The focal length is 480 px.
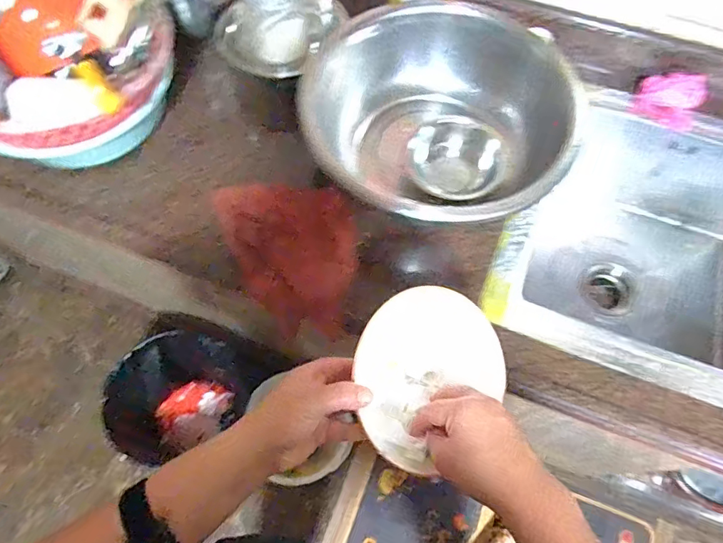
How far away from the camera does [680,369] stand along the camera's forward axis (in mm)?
661

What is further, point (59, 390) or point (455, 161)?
point (59, 390)

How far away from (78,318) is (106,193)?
90.1 centimetres

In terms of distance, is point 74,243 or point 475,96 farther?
point 74,243

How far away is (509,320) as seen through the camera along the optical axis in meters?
0.68

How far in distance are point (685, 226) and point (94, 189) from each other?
111.1 centimetres

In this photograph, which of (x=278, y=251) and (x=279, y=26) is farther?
(x=279, y=26)

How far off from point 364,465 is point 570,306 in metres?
0.72

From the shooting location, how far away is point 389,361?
47.2 cm

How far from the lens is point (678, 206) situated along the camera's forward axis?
3.131ft

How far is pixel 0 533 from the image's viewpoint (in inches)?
50.58

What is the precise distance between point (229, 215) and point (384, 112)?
11.79 inches

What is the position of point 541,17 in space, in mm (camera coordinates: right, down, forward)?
(312, -442, 838)

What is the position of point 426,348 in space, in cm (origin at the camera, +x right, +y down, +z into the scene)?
(6.8, 8.0, 50.1)

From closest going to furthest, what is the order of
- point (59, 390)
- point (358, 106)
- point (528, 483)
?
point (528, 483) → point (358, 106) → point (59, 390)

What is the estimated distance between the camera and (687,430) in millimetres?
621

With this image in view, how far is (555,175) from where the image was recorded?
63.1cm

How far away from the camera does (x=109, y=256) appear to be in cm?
152.2

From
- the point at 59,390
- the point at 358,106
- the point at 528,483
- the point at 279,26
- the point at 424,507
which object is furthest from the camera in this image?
the point at 59,390

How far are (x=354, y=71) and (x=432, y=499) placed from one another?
3.621ft

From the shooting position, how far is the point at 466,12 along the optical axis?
0.70m

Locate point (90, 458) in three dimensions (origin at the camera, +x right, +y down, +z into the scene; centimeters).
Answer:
(-77.8, 53.6, 138.3)

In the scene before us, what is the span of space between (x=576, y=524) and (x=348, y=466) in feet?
3.48
